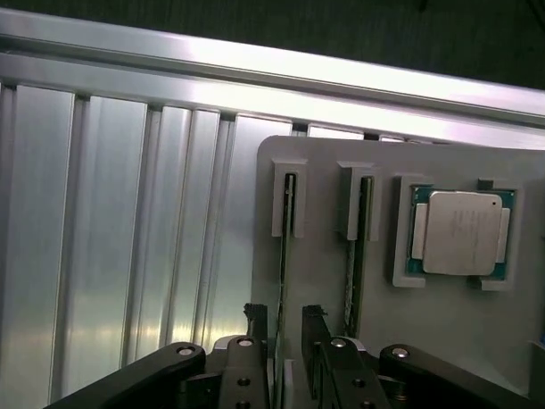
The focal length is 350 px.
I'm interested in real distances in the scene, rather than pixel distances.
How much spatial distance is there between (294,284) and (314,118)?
0.091 metres

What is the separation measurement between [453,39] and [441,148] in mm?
1041

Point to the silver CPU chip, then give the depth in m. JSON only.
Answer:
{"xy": [461, 231], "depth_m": 0.177}

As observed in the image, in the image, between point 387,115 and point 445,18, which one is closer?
point 387,115

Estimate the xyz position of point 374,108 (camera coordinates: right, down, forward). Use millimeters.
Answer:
(56, -53, 193)

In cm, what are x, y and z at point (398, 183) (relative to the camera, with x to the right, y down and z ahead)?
(6.5, -1.1, 18.2)

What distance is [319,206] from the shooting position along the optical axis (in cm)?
18.8

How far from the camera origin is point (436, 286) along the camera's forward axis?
0.631ft

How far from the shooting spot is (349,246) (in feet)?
0.609

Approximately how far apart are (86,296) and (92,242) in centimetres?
3.2

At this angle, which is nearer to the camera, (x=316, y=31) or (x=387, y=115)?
(x=387, y=115)

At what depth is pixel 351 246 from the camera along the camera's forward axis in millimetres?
181

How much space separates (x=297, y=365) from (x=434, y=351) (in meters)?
0.078

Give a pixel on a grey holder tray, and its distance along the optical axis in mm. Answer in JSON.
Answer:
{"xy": [324, 283], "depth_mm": 190}

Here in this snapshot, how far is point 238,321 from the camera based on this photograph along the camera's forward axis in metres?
0.200

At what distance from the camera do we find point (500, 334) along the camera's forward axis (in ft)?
0.644

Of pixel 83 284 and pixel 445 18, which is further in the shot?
pixel 445 18

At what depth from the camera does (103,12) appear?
3.244 feet

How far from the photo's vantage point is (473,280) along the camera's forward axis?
0.622 ft
